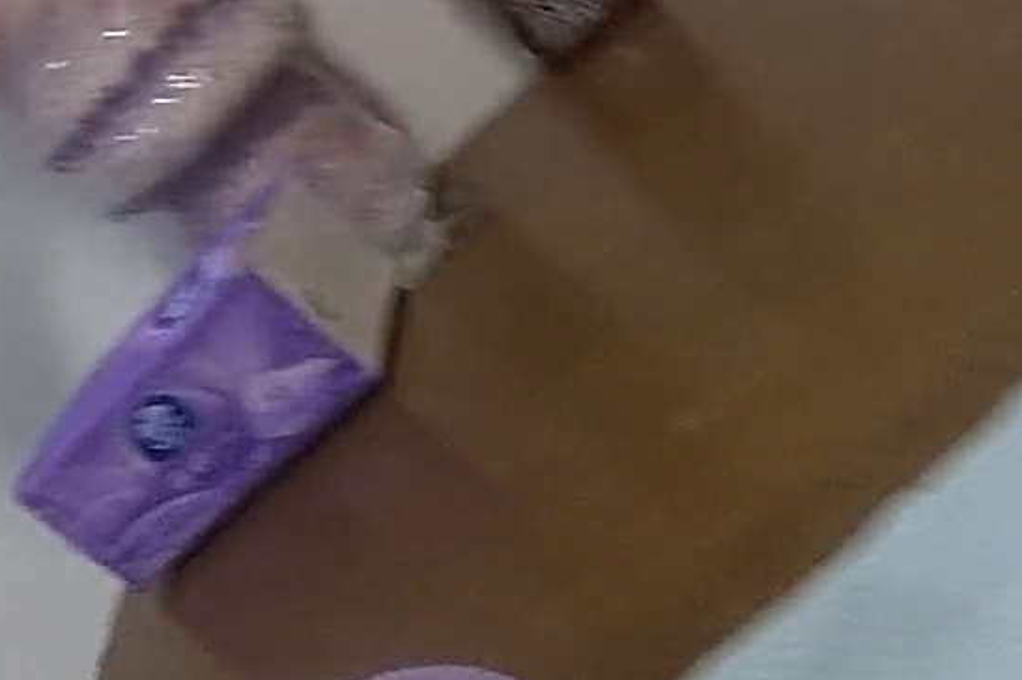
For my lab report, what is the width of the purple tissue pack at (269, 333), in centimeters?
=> about 7.2 cm
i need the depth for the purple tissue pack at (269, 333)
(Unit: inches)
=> about 18.2 in
